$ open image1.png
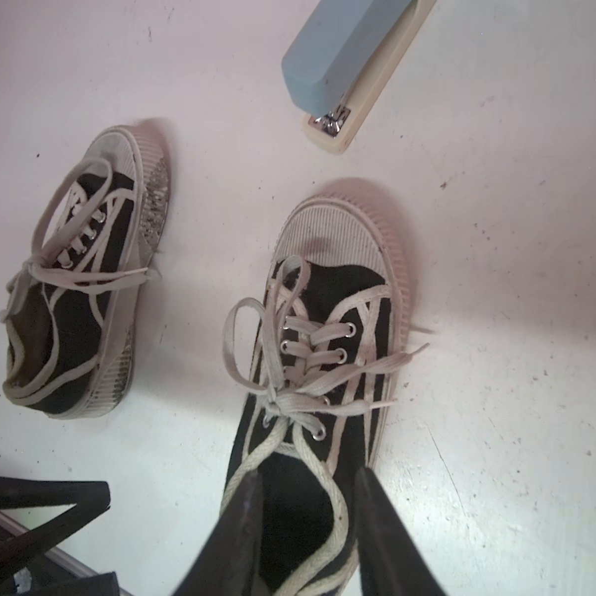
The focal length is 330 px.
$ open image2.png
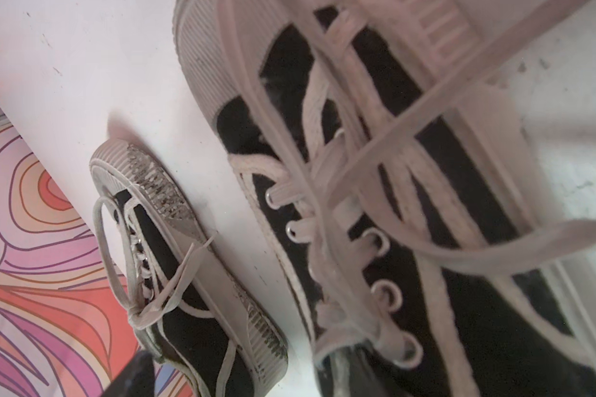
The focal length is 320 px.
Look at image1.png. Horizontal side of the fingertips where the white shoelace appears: left
